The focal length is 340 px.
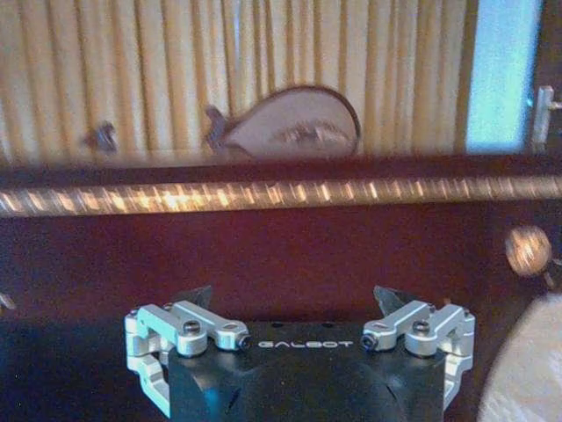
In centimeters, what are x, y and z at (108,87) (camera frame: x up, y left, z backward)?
(75.2, 100.5, -203.3)

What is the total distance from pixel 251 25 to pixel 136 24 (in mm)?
661

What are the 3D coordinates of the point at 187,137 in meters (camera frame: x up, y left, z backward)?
(0.480, 0.565, -2.165)

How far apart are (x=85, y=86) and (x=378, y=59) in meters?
1.772

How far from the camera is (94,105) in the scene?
2052mm

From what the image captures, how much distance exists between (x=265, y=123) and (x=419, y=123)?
109.0 cm

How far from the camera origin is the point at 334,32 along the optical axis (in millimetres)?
2059

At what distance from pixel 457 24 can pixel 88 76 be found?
2.207m

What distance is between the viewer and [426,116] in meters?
2.162

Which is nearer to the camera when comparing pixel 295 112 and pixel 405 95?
pixel 295 112

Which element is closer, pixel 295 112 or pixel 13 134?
pixel 295 112

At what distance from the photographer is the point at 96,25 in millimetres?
1943

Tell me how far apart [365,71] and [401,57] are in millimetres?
232

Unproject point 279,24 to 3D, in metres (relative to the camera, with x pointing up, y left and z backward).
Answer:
(1.123, -0.015, -2.024)

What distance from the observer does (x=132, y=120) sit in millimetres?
2086

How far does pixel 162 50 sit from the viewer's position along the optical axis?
201.7cm

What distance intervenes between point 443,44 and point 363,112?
60.4 cm

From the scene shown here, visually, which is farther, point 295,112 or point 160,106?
point 160,106

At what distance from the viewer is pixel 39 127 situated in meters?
2.060

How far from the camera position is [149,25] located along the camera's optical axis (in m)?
1.977

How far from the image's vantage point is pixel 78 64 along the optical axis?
6.532 ft
